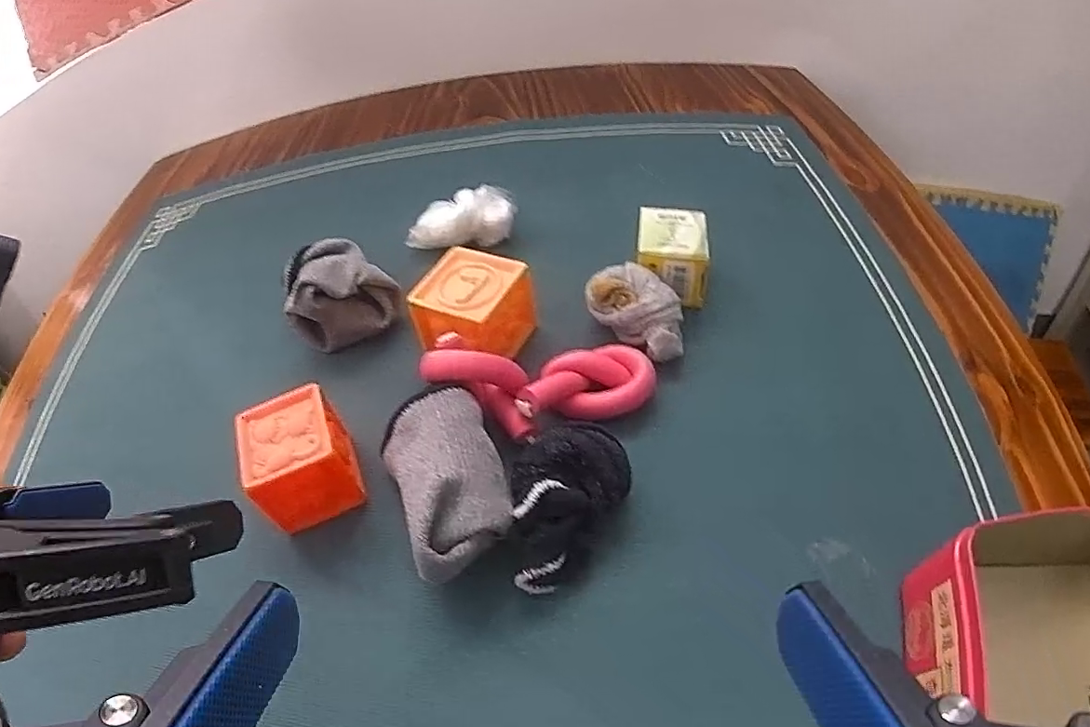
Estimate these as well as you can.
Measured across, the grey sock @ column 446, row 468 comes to 5 centimetres.
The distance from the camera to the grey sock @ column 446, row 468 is 25 centimetres.
